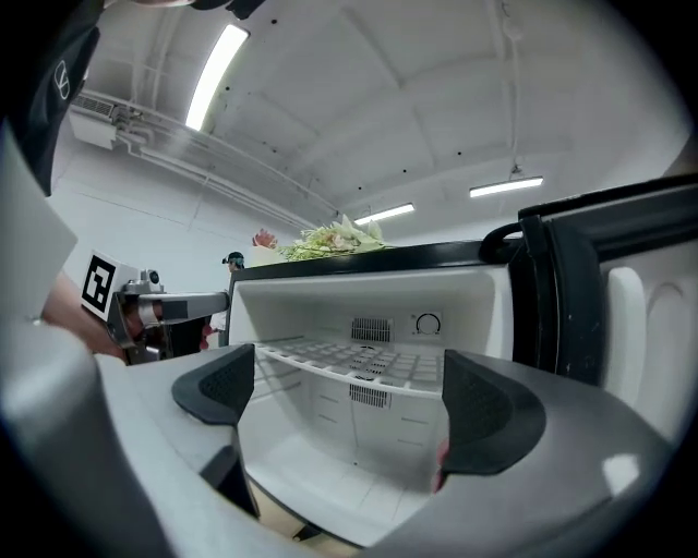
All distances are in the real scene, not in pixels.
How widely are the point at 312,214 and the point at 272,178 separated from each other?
4.223ft

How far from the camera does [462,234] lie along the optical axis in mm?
3572

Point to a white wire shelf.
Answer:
[353, 359]

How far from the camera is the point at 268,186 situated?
305.8 centimetres

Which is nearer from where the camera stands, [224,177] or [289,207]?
[224,177]

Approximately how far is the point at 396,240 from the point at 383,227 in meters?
0.593

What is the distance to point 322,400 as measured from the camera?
364 millimetres

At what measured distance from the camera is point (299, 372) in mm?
380

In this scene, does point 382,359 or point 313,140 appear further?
point 313,140

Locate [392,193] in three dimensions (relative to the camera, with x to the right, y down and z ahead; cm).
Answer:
(105.8, -199.3, 371.1)

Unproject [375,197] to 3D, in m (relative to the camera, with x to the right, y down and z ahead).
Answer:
(0.685, -1.960, 3.923)

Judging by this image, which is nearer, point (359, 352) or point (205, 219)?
point (359, 352)

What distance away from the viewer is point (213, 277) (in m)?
2.339

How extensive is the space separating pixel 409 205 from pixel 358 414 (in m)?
3.233

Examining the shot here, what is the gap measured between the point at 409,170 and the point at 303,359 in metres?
3.963

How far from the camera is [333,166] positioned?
310.1 centimetres

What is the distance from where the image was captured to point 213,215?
93.11 inches

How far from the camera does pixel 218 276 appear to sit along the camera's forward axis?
241.1 centimetres
